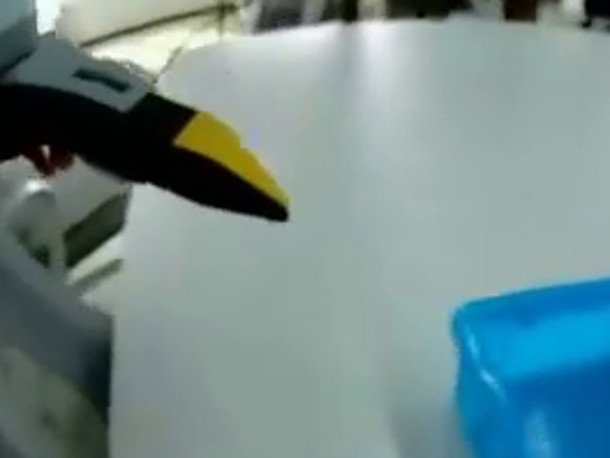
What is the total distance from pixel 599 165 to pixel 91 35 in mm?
3934

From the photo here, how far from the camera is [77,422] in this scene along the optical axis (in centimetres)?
22.4

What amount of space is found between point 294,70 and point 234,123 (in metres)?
0.135

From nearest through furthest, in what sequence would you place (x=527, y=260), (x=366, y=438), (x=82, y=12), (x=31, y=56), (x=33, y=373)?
(x=31, y=56) → (x=366, y=438) → (x=33, y=373) → (x=527, y=260) → (x=82, y=12)

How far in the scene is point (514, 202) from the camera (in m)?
0.317

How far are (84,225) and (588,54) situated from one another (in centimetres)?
93.1

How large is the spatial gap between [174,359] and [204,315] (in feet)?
0.103

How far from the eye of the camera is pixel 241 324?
255 mm

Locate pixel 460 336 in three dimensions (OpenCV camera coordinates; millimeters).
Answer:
(57, 39, 171)

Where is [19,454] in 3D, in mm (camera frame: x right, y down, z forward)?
(-145, 98, 192)

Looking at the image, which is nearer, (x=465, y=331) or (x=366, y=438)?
(x=465, y=331)

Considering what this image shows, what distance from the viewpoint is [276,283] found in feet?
0.903

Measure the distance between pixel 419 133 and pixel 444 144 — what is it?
0.028 meters

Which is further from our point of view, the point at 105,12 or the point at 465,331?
the point at 105,12

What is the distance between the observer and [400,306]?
25.3cm

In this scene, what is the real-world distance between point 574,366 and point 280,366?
0.476ft

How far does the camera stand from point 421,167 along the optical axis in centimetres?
35.6

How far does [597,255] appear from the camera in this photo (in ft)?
0.888

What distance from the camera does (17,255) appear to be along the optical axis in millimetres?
232

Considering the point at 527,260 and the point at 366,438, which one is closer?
the point at 366,438

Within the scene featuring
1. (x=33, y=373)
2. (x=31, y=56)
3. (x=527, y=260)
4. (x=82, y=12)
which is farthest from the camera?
(x=82, y=12)

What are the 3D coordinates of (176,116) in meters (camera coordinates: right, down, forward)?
(-0.046, -0.041, 0.169)

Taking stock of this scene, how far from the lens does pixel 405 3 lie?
7.539 feet
